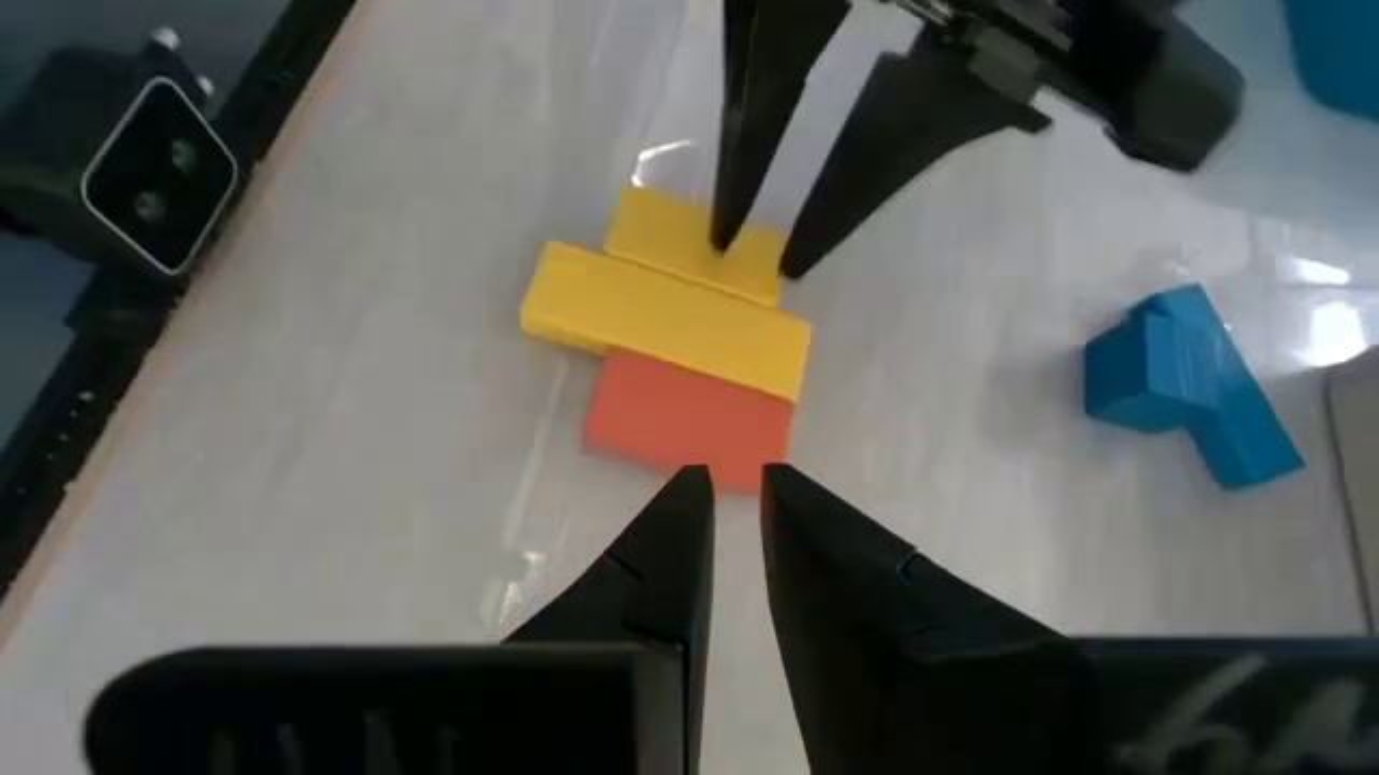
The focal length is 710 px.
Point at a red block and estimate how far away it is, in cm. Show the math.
Location: (677, 418)
Edges: (596, 395), (785, 453)
Span in pixels = sqrt((785 - 596)^2 + (453 - 395)^2) = 198 px
Actual span ≈ 5.8 cm
Distance from the camera = focal length * actual span / span in pixels = 710 * 5.8 / 198 = 20.8 cm
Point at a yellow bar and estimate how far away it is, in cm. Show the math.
Location: (600, 304)
Edges: (533, 284), (804, 362)
Span in pixels = sqrt((804 - 533)^2 + (362 - 284)^2) = 282 px
Actual span ≈ 8.6 cm
Distance from the camera = focal length * actual span / span in pixels = 710 * 8.6 / 282 = 21.7 cm
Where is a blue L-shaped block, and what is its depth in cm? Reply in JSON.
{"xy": [1171, 379], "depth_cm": 22.7}
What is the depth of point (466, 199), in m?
0.235
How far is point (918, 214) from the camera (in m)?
0.267
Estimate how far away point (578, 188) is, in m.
0.244
